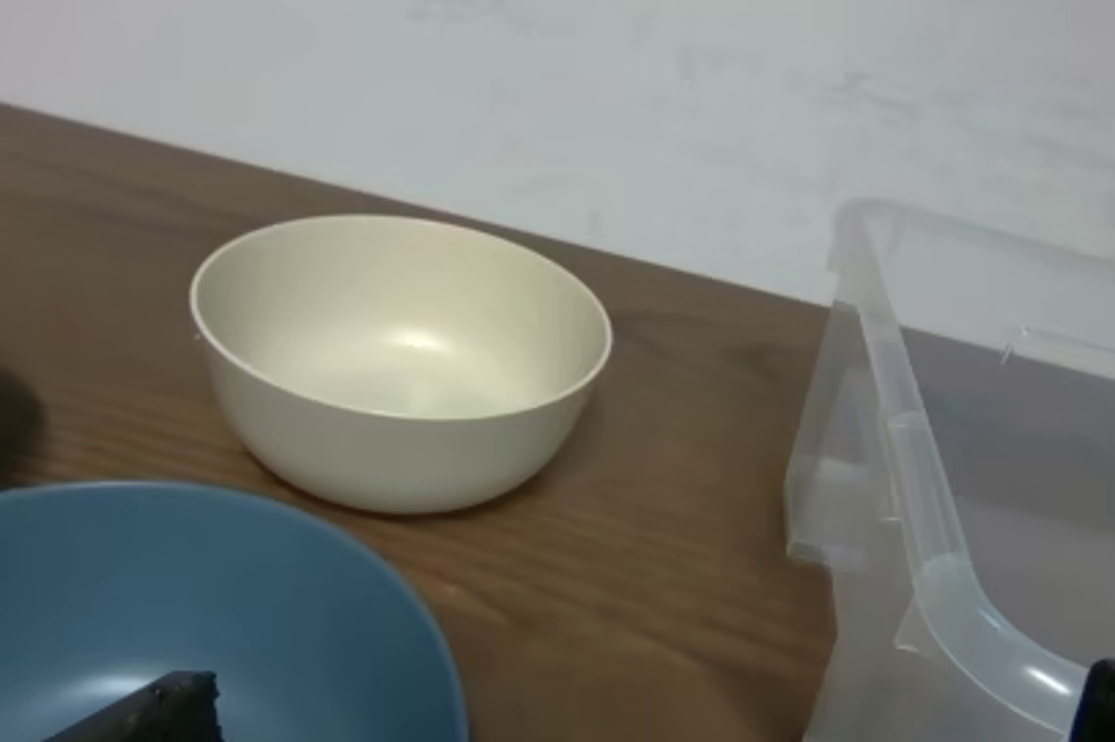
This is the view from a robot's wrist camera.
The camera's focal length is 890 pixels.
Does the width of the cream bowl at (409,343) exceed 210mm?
No
